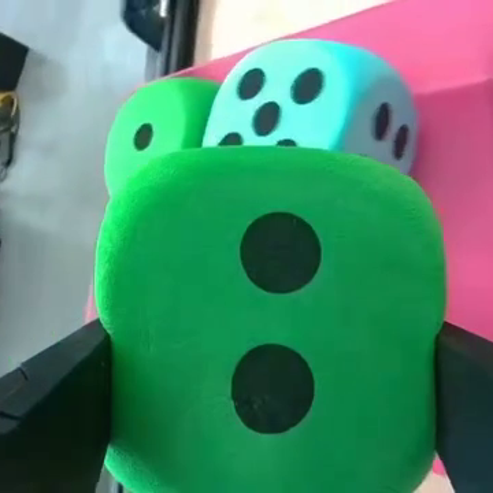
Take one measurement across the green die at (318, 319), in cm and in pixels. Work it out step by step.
Actual span ≈ 7.0 cm
Edges: (102, 319), (441, 319)
Apparent span = 441 - 102 = 339 px
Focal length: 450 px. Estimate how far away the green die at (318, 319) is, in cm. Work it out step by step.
Distance from the camera = focal length × actual span / apparent span = 450 × 7.0 / 339 = 9.3 cm
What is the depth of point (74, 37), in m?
2.43
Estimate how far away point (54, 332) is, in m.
2.03
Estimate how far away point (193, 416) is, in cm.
8.9
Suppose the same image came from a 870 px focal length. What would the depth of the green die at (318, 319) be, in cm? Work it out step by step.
Distance from the camera = focal length × actual span / apparent span = 870 × 7.0 / 339 = 18.0 cm
